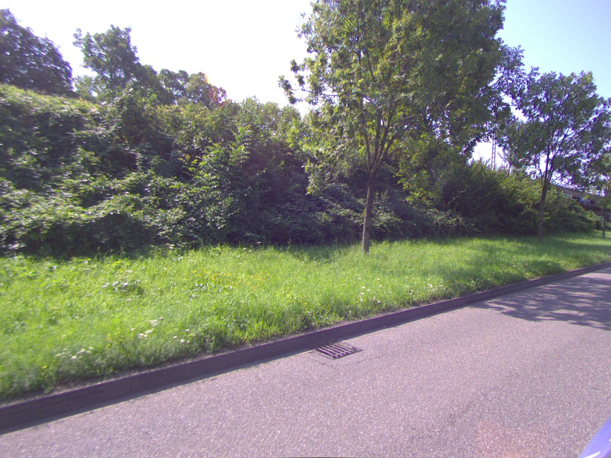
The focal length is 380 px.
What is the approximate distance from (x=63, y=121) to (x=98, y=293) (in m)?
9.99

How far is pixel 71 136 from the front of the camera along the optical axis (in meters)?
12.5

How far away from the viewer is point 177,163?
13923 mm

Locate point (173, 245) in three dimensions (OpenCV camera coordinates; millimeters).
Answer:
(-3353, 402, 9823)

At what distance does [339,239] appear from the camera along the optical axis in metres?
14.5

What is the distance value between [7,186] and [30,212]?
219 cm

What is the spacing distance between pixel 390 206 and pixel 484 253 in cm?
583

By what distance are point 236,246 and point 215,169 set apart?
3803 millimetres

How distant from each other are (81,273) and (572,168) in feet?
76.1

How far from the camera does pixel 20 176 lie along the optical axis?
10.4 meters

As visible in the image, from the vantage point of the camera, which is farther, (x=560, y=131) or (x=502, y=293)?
(x=560, y=131)

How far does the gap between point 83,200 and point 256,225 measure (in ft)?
15.6

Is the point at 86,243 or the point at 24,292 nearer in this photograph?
the point at 24,292

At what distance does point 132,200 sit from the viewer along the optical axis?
1017cm

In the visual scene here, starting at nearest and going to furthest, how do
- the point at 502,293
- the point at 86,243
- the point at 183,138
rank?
the point at 502,293, the point at 86,243, the point at 183,138

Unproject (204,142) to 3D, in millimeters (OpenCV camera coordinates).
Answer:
(-3902, -3245, 14881)

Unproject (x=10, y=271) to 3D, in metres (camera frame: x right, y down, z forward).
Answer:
(-4.86, 0.67, 6.47)

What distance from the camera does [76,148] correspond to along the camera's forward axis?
12.3 meters

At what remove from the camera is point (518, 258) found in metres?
11.7

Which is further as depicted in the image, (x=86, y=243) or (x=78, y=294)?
(x=86, y=243)

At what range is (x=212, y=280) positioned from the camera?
693 cm

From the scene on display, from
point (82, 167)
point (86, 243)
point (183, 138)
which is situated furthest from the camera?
point (183, 138)

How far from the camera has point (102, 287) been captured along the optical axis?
597 cm
